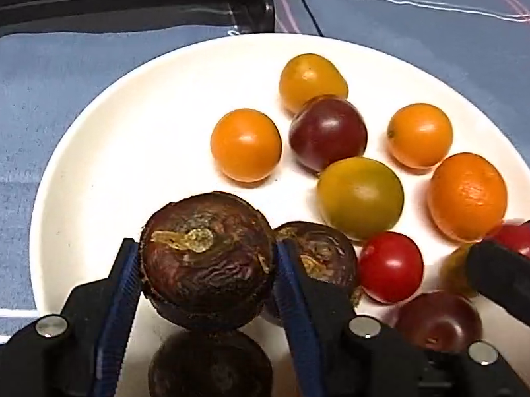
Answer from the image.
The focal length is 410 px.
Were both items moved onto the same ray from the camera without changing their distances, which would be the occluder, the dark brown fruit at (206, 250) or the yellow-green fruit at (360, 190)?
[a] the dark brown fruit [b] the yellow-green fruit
a
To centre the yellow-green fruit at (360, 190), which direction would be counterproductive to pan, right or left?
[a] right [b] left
b
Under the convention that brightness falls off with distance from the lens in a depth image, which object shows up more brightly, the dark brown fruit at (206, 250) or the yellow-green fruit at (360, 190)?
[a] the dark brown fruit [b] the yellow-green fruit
a
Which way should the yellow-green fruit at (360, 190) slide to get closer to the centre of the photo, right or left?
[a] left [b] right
a
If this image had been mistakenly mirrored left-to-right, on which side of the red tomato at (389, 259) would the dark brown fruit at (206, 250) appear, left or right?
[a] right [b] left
a
